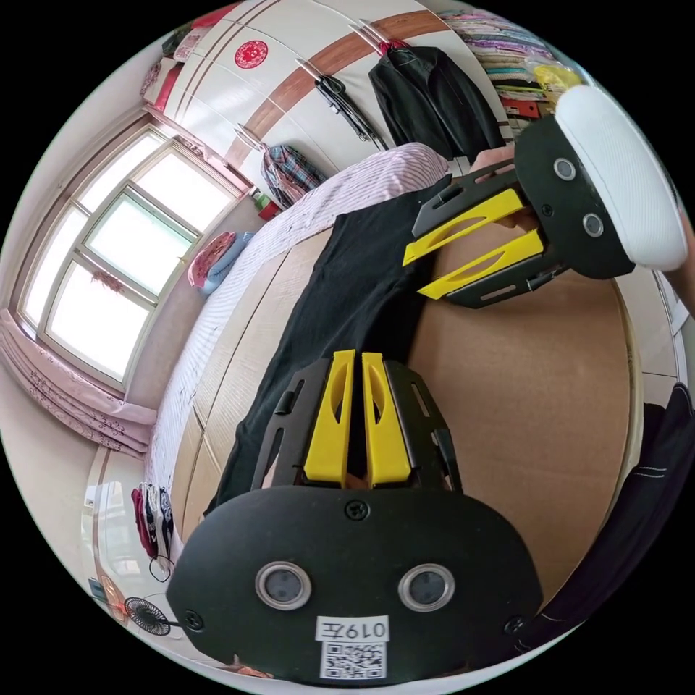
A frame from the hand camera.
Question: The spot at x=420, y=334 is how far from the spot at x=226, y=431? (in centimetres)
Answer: Approximately 49.1 cm.

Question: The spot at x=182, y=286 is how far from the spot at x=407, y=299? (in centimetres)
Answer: Approximately 260.4 cm.

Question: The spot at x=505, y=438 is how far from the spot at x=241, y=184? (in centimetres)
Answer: Approximately 374.7 cm.

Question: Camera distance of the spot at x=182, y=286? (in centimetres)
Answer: Depth: 177.8 cm.

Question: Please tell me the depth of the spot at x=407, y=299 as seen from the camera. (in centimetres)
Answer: 23.5 cm or so.

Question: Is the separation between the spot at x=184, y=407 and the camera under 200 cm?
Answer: Yes.

